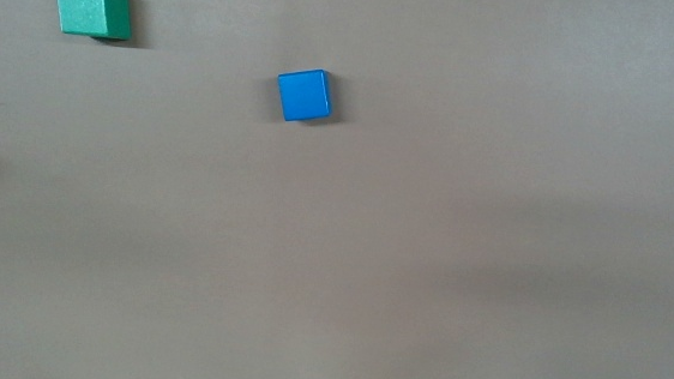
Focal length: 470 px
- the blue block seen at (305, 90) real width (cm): 5.2
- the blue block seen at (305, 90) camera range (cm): 49.5
